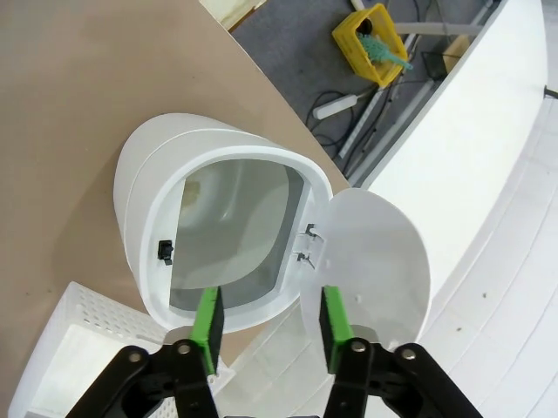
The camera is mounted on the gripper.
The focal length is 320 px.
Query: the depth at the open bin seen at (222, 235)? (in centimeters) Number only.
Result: 32.7
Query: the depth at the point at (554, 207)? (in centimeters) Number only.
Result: 106.2
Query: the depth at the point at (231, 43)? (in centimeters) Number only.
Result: 26.0
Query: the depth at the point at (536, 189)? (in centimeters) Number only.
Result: 115.5
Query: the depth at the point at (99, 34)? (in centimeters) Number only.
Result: 19.4
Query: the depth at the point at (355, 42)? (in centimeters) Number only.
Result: 123.8
